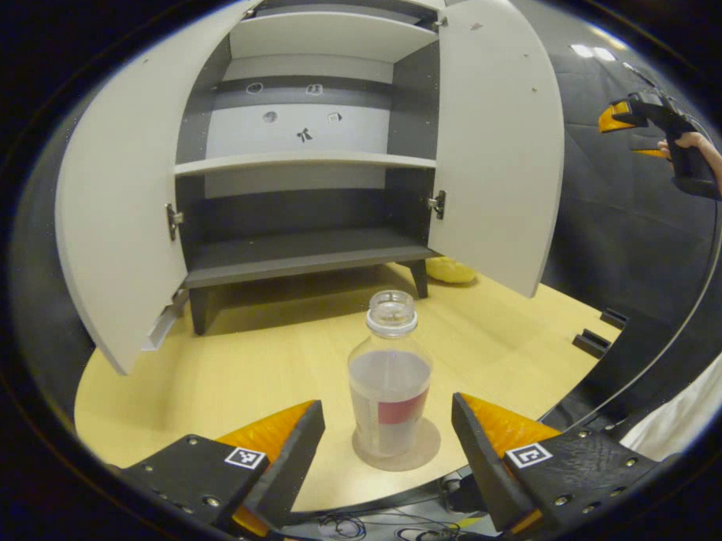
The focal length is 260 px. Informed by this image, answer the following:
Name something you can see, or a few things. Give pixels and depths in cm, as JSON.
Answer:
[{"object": "table", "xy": [231, 383], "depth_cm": 31.7}, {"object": "bottle", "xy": [390, 383], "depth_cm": 14.6}, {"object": "coaster", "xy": [420, 454], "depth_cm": 20.8}]

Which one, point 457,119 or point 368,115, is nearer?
point 457,119

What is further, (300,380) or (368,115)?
(368,115)

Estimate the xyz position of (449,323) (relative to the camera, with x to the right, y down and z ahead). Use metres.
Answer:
(0.170, 0.117, 0.457)

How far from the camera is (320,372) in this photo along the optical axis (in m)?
0.35

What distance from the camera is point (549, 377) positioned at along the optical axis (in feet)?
0.96

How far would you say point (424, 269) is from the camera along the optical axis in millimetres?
534

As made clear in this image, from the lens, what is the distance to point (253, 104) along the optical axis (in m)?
0.45

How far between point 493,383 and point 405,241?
375 mm

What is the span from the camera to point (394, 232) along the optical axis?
610 mm

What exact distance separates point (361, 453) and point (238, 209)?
61.2 cm

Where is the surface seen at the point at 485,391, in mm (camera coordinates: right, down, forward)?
(176, 199, 291)

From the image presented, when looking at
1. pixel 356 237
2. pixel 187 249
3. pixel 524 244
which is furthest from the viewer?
pixel 356 237

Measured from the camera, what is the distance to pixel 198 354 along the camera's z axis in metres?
0.37

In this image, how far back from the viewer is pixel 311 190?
0.61 m

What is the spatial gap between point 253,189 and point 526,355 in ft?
2.34

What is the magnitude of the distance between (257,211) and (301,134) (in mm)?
246

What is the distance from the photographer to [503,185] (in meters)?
0.30
